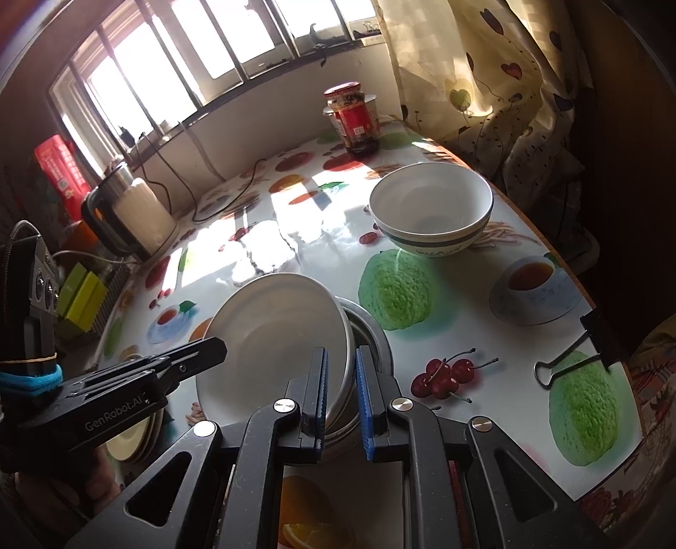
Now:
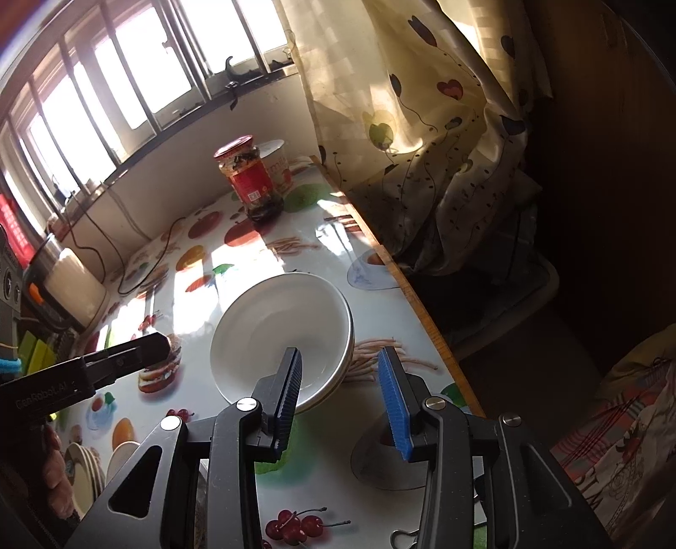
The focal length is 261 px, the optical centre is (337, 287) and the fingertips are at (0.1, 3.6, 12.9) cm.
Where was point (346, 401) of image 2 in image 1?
[474, 262]
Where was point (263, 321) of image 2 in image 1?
[409, 195]
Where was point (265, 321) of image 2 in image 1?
[410, 195]
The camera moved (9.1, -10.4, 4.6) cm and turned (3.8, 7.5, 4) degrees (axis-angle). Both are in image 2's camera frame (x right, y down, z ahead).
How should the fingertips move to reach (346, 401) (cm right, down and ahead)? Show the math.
Same point in image 1: (474, 262)
Lens distortion: too large to triangulate
Depth by eye ~ 18.5 cm
Right of the camera ~ 0.7 cm
Down from the camera ~ 8.7 cm
Offset = (right, down, depth) - fingertips = (0.7, 8.7, 18.5) - (0.1, 3.6, 12.9) = (0.6, 5.1, 5.6) cm
Between the fingers? no
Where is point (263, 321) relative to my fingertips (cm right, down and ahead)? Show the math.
Same point in image 1: (409, 195)
Lens distortion: too large to triangulate
Depth by eye ~ 20.4 cm
Right of the camera ~ -6.0 cm
Down from the camera ~ 2.8 cm
Offset = (right, down, depth) - fingertips = (-6.0, 2.8, 20.4) - (0.1, 3.6, 12.9) = (-6.1, -0.8, 7.5) cm
Between the fingers? no
